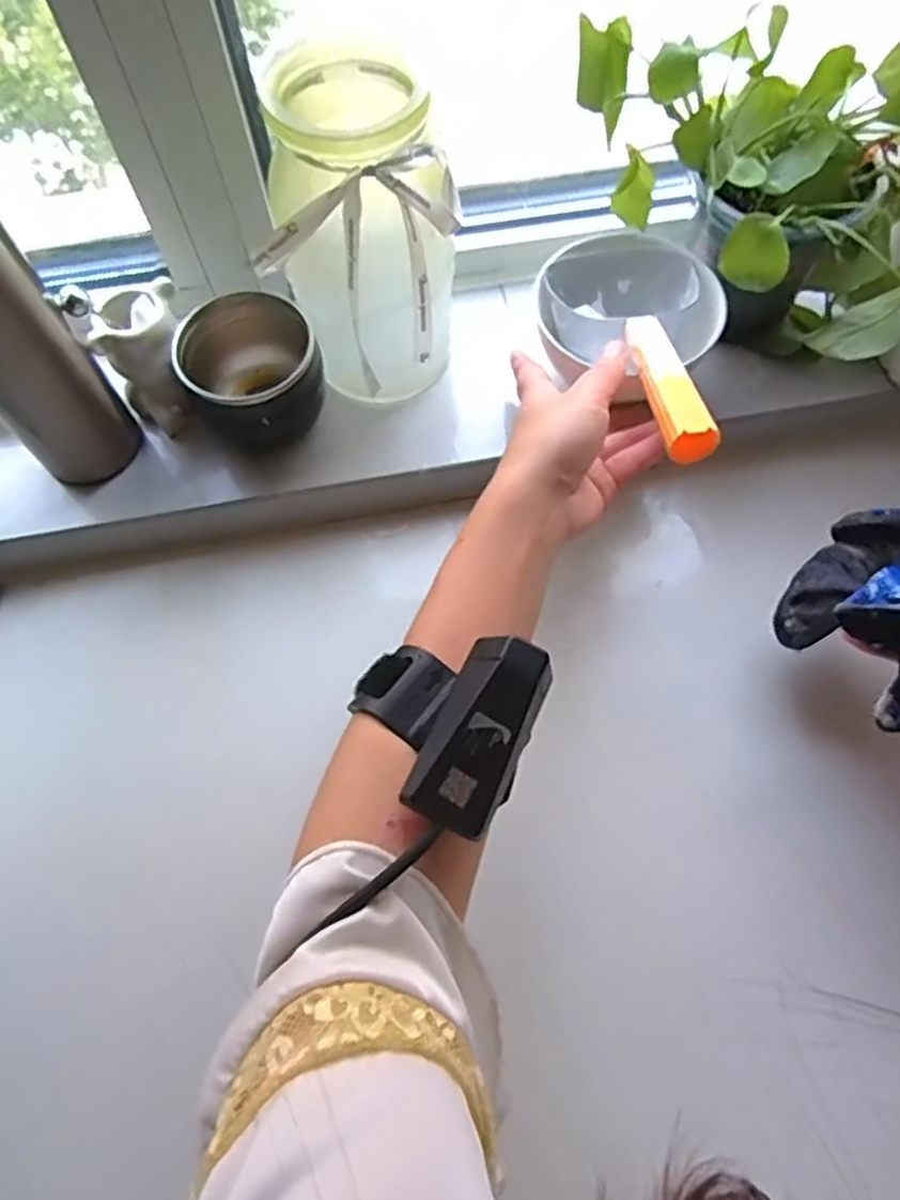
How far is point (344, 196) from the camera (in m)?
0.36
